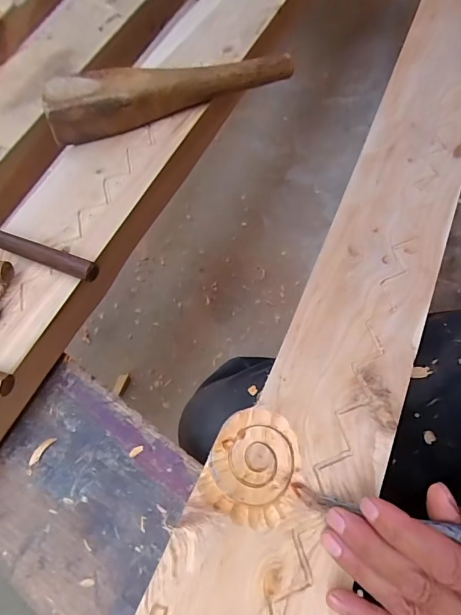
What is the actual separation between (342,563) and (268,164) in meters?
1.257

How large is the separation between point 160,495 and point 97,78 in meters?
0.414

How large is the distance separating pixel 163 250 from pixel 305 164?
0.523 metres

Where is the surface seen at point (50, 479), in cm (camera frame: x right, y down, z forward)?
(-14.9, 14.2, 33.7)

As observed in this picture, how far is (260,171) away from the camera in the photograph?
1.326 metres

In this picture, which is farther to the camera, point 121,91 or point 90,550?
point 121,91

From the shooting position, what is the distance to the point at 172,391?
925 mm

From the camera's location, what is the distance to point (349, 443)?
11.76 inches

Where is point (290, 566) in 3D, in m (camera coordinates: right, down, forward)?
(0.039, 0.166, 0.261)

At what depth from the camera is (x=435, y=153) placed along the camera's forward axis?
0.450 m

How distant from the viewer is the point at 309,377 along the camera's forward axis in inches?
12.59

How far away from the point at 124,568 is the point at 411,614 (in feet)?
0.650

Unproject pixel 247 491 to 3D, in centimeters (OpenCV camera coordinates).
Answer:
(1.2, 12.7, 28.1)

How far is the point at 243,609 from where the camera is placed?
0.249 metres

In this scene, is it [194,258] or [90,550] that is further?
[194,258]

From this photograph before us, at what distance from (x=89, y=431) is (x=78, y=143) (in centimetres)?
30.0

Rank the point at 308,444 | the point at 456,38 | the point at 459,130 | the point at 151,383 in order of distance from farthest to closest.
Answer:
the point at 151,383, the point at 456,38, the point at 459,130, the point at 308,444

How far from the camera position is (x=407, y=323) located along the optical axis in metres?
0.346

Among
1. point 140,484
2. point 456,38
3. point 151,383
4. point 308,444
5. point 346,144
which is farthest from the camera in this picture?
point 346,144

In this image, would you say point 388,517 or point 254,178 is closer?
point 388,517

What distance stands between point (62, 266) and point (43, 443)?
0.153 meters

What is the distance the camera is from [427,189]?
0.423m

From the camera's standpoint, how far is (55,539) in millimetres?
315
